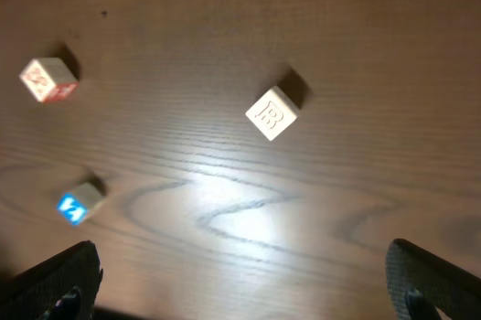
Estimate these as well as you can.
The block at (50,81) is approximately 4.1 centimetres in width.
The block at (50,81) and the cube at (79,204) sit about 12.7 centimetres from each other.
